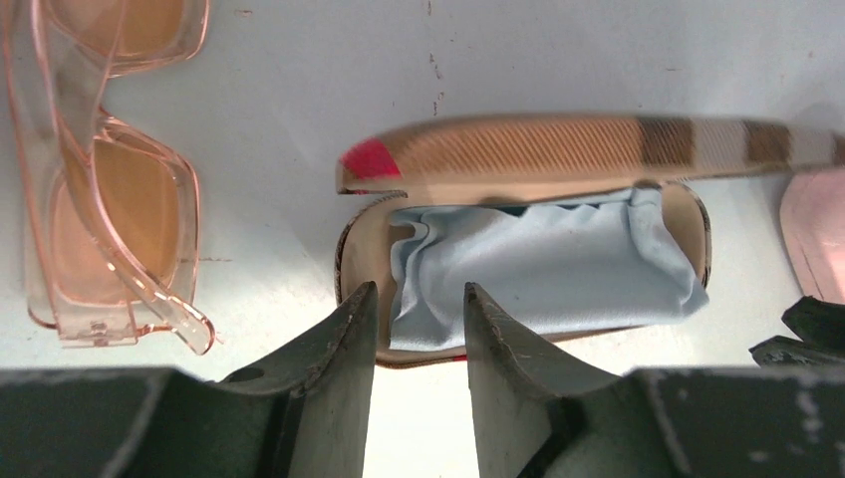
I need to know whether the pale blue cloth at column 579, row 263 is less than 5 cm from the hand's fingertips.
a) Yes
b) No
b
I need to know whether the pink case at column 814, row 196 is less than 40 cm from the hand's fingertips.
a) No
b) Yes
b
